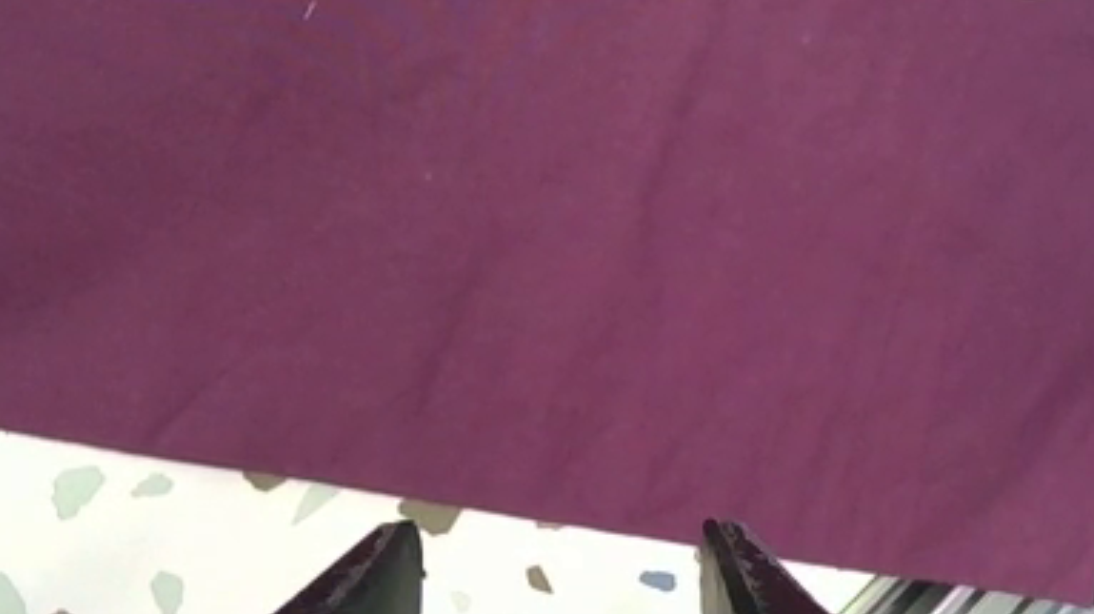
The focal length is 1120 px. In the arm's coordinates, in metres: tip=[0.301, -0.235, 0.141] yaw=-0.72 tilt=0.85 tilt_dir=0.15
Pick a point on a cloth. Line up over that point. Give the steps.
Cloth: pixel (475, 81)
Spot straight below the gripper: (243, 350)
Offset right in the image: about 0.059 m
Offset up in the image: about 0.058 m
Image right, in the arm's axes = (cos(yaw), sin(yaw)) = (cos(-0.72), sin(-0.72)) = (0.752, -0.659)
Image up, in the arm's axes = (-sin(yaw), cos(yaw)) = (0.659, 0.752)
Move = offset right * image right + offset up * image up = 0.059 * (0.752, -0.659) + 0.058 * (0.659, 0.752) = (0.083, 0.005) m
New position = tip + move = (0.301, -0.235) + (0.083, 0.005) = (0.384, -0.230) m
Distance to move = sqrt(0.083^2 + 0.005^2) = 0.083 m
Lined up already (within 0.02 m)? 0.083 >= 0.02, so no
